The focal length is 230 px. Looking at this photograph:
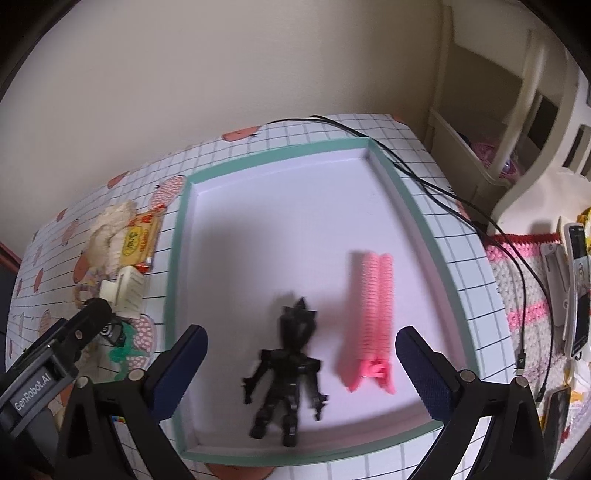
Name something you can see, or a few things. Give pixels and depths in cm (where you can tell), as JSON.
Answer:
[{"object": "black cable", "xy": [443, 192]}, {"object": "phone", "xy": [577, 288]}, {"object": "crocheted mat", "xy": [509, 287]}, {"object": "pink comb-like clip", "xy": [371, 318], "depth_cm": 15.0}]

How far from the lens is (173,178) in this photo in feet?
0.986

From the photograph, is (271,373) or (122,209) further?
(122,209)

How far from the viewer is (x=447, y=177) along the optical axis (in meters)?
0.341

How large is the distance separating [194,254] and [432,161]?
317 mm

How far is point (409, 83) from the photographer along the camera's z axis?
0.288 metres

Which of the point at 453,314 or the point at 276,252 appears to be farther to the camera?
the point at 276,252

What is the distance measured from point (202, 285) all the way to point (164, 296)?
1.96 inches

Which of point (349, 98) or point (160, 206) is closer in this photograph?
point (160, 206)

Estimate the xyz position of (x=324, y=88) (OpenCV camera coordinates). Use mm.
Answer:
(47, -290, 313)

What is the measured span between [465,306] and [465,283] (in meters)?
0.023

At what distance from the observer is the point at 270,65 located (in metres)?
0.271

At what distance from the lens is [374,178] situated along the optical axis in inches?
9.43

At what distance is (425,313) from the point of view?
16.5cm

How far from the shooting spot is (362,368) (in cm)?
13.3

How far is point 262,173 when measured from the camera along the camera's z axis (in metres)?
0.260

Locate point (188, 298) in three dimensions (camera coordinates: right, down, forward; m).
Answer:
(-0.104, 0.040, 0.199)

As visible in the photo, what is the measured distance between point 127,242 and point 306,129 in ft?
0.960
